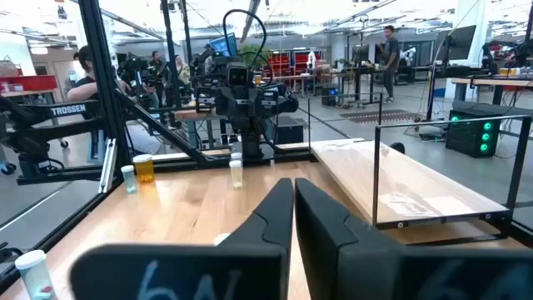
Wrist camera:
how far should the hand go to the side and up or down to be in front of the white cap seen at (28, 261)
Measure in centimeters.
Left: 29.6 centimeters; down: 18.4 centimeters.
What's the remaining forward stroke to the white cap seen at (28, 261)? Measure in centimeters.
15.4 centimeters.
